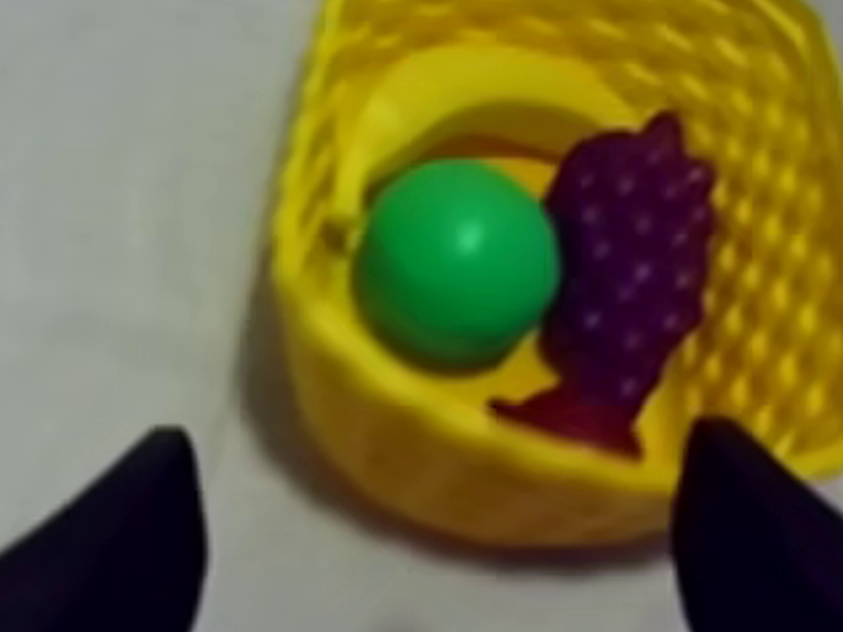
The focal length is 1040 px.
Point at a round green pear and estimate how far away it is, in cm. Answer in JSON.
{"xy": [460, 262], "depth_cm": 29.0}
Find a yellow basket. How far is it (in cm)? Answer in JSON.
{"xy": [814, 177], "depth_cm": 34.3}
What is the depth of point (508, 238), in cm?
29.6
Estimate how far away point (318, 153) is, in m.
0.28
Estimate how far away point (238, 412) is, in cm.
31.7
